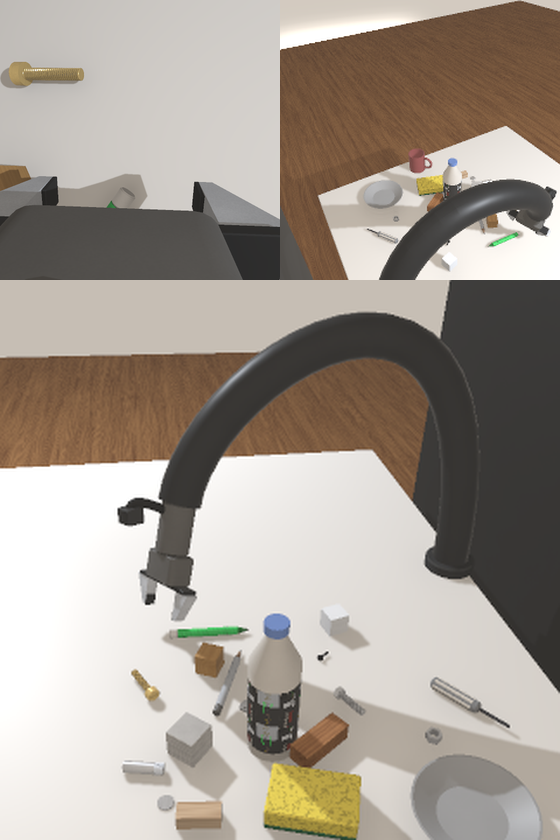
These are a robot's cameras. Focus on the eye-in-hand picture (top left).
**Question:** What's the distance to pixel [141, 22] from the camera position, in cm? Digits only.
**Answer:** 20.4

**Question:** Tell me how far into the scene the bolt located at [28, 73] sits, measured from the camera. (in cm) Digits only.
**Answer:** 20.7

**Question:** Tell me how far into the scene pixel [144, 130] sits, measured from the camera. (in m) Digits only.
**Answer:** 0.194

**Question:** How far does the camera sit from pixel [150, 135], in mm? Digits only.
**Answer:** 192

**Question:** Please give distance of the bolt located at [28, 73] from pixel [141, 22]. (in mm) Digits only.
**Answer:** 98

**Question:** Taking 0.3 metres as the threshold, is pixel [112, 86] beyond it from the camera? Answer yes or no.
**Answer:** no

